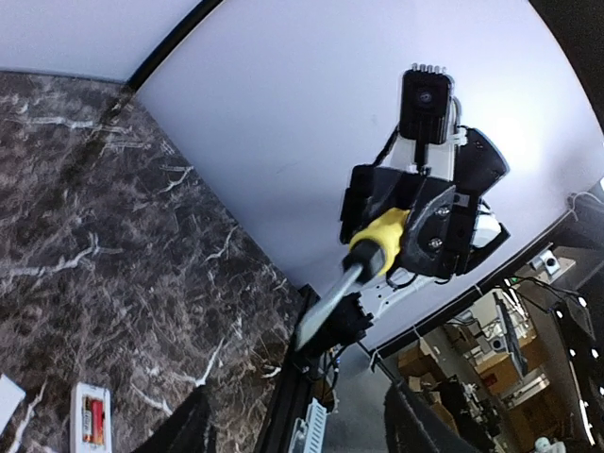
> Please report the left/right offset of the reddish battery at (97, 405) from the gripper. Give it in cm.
left 18.2 cm
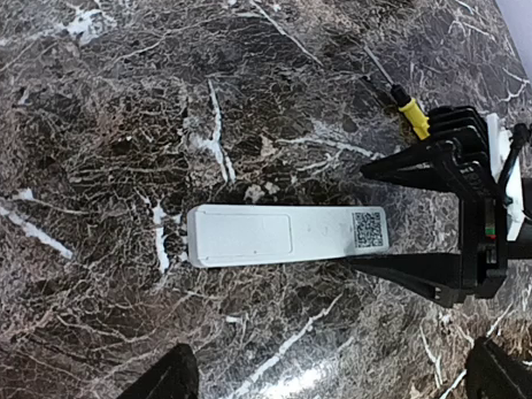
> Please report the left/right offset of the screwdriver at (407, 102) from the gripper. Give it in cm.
right 7.4 cm
